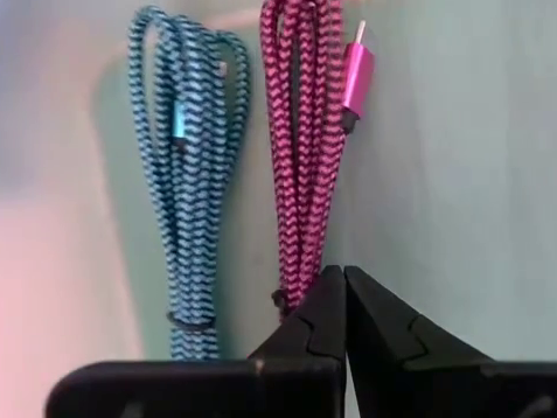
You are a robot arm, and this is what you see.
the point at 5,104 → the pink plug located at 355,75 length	0.112 m.
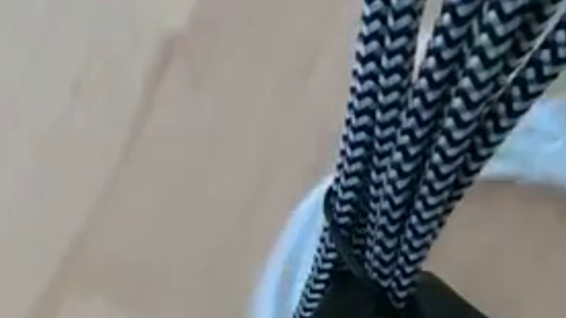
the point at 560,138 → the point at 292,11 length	0.100 m.
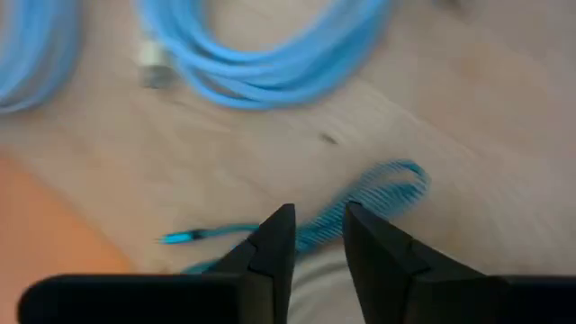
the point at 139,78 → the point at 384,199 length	0.170 m.
